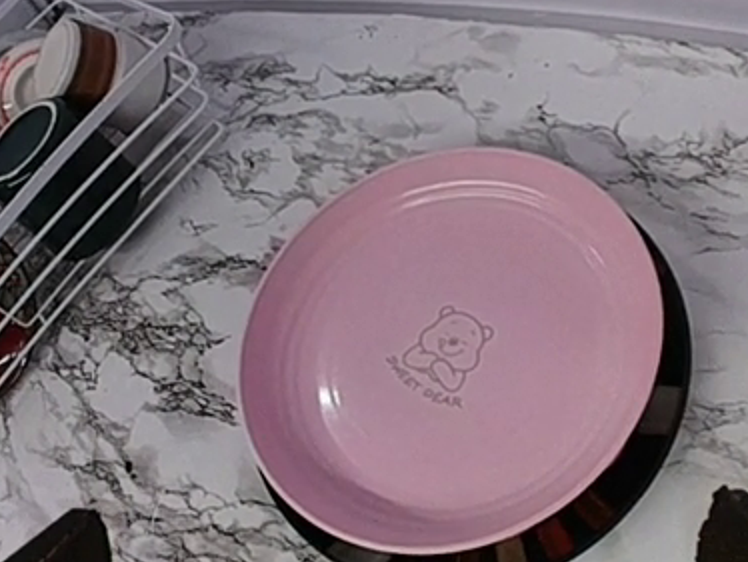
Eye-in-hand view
After the wrist spins the camera 180 degrees about its viewing axis, where does the black plate near (555, 541) appear, left or right? left
Is the dark teal mug closer to the image's left edge than to its right edge? yes
Would you need to subtract from the dark teal mug's x-coordinate to reach the centre's x? no
Would turning the camera right swing it toward or away from the black plate near (555, 541)? toward
